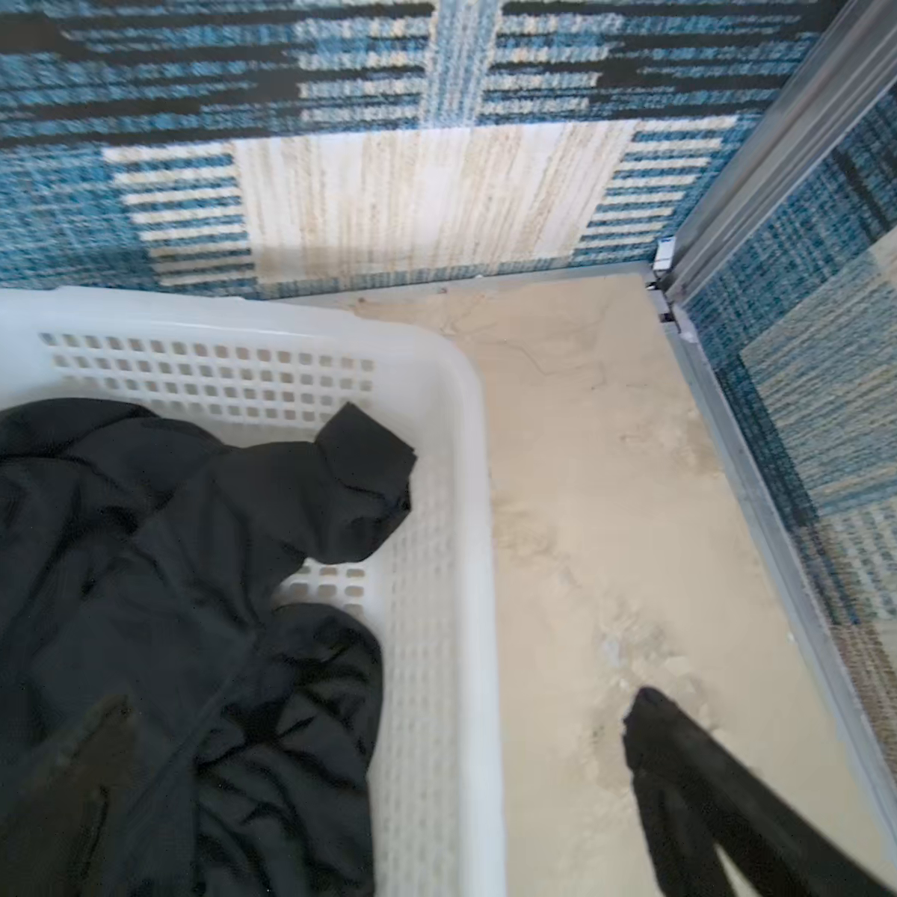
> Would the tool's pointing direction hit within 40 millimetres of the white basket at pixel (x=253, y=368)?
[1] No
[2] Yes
[1]
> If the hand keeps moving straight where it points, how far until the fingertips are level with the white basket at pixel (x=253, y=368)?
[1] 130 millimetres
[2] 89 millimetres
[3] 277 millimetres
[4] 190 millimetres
[4]
